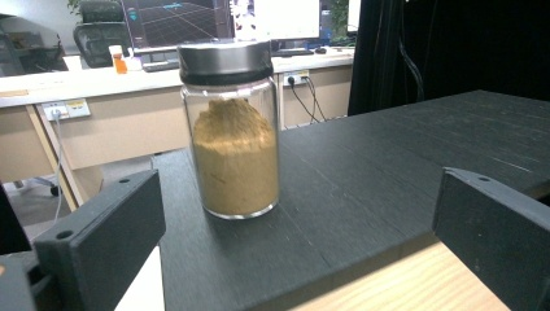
**Which is the far one, the spot at <251, 16> or the spot at <394, 39>?
[A] the spot at <251, 16>
[B] the spot at <394, 39>**
A

**closer to camera: the spot at <90, 48> or the spot at <222, 21>?
[A] the spot at <222, 21>
[B] the spot at <90, 48>**
A

**Please identify which of the spot at <43, 42> and the spot at <95, 163> is nearest the camera.
[A] the spot at <95, 163>
[B] the spot at <43, 42>**
A

**What's the camera's distance to the spot at <158, 66>?
[A] 5.9 feet
[B] 17.9 feet
[C] 3.4 feet
[D] 10.3 feet**
A

**How much distance lies between the spot at <158, 66> and the spot at <95, 163>, point to point?
[A] 3.5 feet
[B] 2.3 feet**
B

